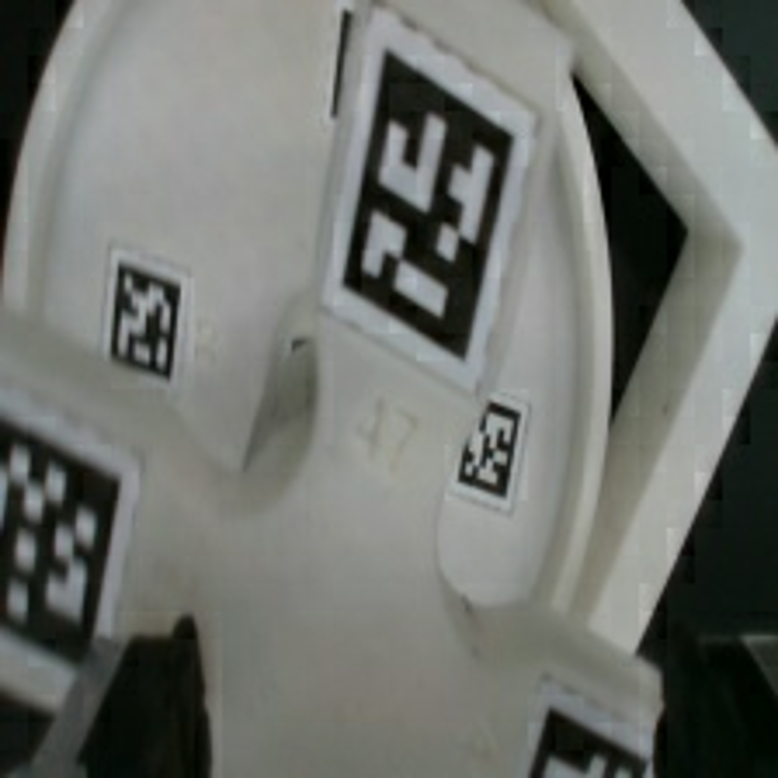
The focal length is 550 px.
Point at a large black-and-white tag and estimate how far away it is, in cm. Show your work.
Location: (435, 161)
Opposite edges: (343, 180), (516, 217)
Size in the image = sqrt((516 - 343)**2 + (217 - 180)**2) = 177 px
Actual size ~ 2.5 cm
Depth = focal length * actual size / size in the image = 550 * 2.5 / 177 = 7.8 cm
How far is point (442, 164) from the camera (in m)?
0.08
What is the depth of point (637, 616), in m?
0.20
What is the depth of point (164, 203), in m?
0.18
